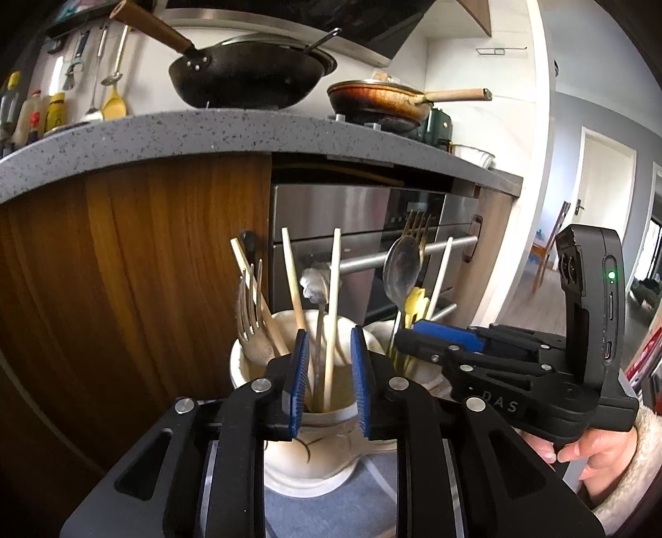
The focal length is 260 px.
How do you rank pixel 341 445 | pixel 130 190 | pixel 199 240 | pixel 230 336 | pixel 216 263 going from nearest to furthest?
pixel 341 445, pixel 130 190, pixel 199 240, pixel 216 263, pixel 230 336

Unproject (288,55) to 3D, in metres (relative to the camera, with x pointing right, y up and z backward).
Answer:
(-0.076, 0.385, -0.324)

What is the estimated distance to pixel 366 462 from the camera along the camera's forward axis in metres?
0.200

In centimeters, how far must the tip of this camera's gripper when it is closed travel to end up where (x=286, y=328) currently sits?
3.7

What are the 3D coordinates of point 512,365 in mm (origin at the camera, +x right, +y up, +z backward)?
(99, -50, -107)

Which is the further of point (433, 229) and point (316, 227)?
point (433, 229)

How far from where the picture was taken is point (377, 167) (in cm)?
50.4

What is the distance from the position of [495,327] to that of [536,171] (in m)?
0.990

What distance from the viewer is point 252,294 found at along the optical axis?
131 mm

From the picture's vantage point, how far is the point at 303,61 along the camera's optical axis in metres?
0.352

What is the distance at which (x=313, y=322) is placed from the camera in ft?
0.525

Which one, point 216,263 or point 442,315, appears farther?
point 442,315

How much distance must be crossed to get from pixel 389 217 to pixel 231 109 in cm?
31.1

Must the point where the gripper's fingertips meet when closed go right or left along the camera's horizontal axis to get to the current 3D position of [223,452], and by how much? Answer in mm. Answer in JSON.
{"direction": "left", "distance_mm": 28}

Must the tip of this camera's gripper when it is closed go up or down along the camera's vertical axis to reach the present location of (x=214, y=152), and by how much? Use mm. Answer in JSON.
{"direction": "up", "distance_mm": 151}

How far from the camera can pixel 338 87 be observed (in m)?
0.556

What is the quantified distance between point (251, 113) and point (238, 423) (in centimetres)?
24.7

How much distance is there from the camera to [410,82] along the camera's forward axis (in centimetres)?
95.5

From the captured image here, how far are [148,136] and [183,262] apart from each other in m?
0.146

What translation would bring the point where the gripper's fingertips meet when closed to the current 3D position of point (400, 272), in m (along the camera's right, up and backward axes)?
(0.050, 0.036, -0.047)

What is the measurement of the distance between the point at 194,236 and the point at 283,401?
0.235m

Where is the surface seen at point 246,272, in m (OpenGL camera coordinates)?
(-0.045, 0.000, -0.129)

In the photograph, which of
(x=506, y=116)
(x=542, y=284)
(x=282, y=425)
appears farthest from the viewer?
(x=542, y=284)

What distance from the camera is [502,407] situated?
8.4 cm

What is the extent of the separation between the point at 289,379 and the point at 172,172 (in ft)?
0.766

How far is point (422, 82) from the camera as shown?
0.992m

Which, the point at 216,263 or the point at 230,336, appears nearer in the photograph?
the point at 216,263
